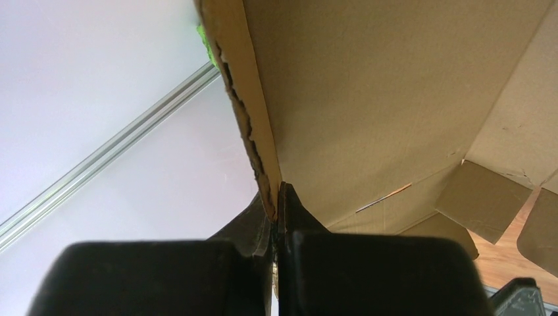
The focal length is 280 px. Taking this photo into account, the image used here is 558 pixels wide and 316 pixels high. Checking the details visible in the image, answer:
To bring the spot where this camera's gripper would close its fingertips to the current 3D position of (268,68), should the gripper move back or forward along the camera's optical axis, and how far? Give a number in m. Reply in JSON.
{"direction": "back", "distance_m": 0.019}

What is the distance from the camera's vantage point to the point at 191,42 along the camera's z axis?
57.0 cm

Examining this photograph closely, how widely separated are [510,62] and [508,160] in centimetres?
10.5

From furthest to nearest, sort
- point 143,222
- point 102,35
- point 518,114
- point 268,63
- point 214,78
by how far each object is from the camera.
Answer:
point 214,78, point 143,222, point 102,35, point 518,114, point 268,63

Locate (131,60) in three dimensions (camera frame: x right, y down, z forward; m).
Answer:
(-0.252, -0.168, 0.491)

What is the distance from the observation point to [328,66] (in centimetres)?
14.1

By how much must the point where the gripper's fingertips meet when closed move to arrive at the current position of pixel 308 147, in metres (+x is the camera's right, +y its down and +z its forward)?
(0.026, -0.023, 0.024)

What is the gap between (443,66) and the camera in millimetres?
178

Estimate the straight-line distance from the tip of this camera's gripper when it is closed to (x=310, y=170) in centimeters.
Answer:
4.9

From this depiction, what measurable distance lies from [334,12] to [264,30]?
0.03 metres

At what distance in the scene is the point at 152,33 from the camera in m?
0.48

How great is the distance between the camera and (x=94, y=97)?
495 millimetres

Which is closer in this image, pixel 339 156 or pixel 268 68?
pixel 268 68

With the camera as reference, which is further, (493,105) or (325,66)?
(493,105)

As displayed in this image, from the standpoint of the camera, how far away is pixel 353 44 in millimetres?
139

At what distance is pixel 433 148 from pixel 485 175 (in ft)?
0.30

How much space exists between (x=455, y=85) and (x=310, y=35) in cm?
12.9

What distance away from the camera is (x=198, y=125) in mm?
662

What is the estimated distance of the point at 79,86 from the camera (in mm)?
455

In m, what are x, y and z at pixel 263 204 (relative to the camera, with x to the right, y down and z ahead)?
(-0.004, 0.017, 0.101)

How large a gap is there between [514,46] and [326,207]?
0.17 meters

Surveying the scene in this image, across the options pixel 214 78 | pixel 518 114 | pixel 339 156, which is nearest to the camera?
pixel 339 156

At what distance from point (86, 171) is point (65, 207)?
0.290 feet

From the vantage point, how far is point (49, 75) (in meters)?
0.40

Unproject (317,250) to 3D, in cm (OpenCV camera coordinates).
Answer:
(0.5, 1.1, 3.3)

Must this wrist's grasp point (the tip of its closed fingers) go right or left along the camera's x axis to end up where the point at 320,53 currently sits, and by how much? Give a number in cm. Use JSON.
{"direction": "right", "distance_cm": 2.7}
